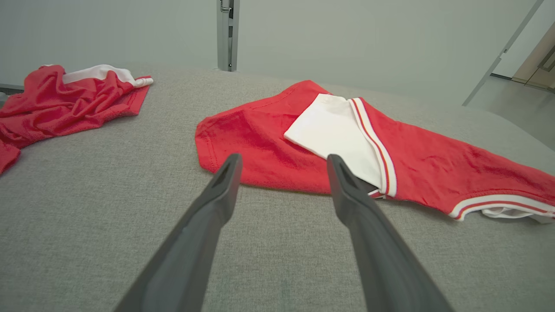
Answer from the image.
- Which sits closer to the camera, the surface at (488, 50) or the garment located at (433, 160), in this frame?
= garment located at (433, 160)
- What distance separates the surface at (496, 284) from the camera? [meters] Roughly is fine. Leave out the unit.
= 0.19
- The surface at (99, 104): less than 0.1m from camera?
= no
- The surface at (312, 199) and the surface at (388, 274): which one is nearer to the camera?
= surface at (388, 274)
- please estimate depth for the surface at (466, 169)
[meters] Roughly is fine. Leave out the unit.
= 0.25
- Quick one: depth of the surface at (308, 84)? [meters] Roughly is fine. Leave out the unit.
= 0.35
- What is the direct line distance between the surface at (308, 84) and the garment located at (433, 160)? [meters] Roughly is fine. Leave out the unit.
= 0.21
